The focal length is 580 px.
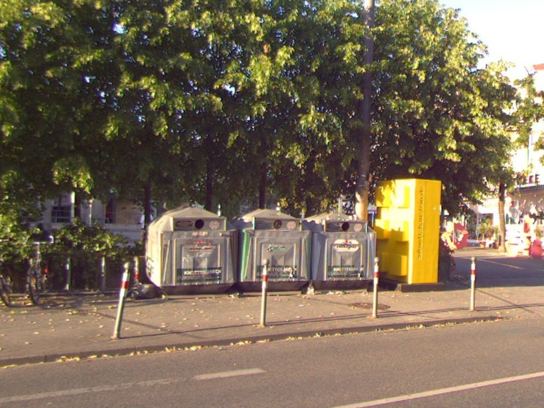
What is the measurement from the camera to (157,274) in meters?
10.7

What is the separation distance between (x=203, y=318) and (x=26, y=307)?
2.84 metres

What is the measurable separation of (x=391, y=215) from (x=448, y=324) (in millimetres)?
4634

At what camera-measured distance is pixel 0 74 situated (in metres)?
10.1

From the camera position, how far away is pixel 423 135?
14074 mm

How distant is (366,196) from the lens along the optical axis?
16.9 m

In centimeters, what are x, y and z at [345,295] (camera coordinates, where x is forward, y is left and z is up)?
(1103, -142, -169)

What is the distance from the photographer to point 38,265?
37.5 feet

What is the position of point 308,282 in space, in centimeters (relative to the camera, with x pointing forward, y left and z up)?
(1224, -79, -159)

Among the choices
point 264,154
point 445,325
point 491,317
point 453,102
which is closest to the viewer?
point 445,325

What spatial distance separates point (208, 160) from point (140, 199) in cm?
172

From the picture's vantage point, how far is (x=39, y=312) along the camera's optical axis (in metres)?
9.10

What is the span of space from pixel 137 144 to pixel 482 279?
28.9ft

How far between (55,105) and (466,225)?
41808 millimetres

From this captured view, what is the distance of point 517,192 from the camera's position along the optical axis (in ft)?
123

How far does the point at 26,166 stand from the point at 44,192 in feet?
2.36

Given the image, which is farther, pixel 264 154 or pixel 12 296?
pixel 264 154

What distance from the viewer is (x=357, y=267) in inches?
482

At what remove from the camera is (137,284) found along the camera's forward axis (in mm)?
11001

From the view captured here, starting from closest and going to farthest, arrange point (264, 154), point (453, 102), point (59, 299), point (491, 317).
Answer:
point (491, 317), point (59, 299), point (264, 154), point (453, 102)

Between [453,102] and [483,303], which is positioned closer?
[483,303]

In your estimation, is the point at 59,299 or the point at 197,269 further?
the point at 197,269

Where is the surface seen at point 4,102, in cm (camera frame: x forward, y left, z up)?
(1047, 446, 163)
